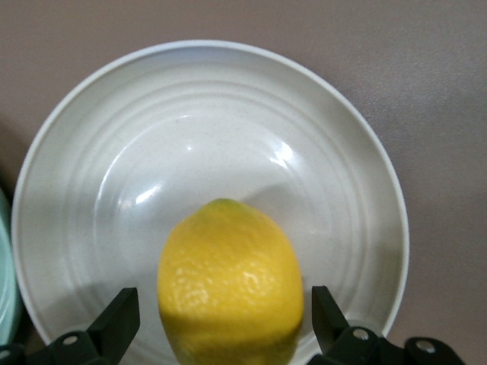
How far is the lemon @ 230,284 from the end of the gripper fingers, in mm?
About 63 mm straight-line.
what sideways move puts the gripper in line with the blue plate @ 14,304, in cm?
11.9 cm to the left, roughly.
